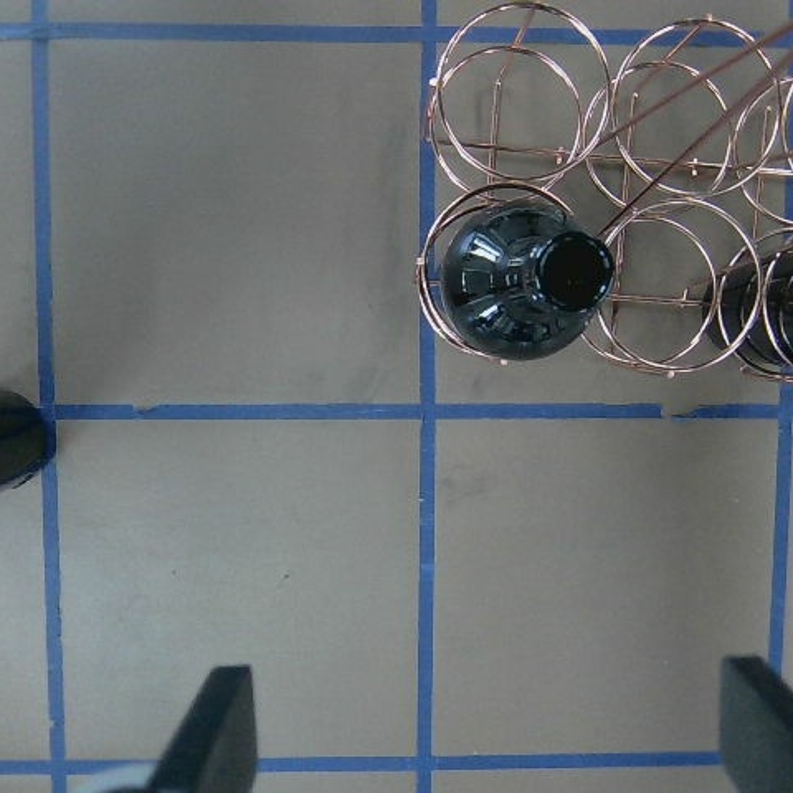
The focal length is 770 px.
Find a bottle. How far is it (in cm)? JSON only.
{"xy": [526, 280], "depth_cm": 25.6}
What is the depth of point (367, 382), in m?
0.50
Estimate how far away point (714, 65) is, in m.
0.50
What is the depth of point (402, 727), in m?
0.52
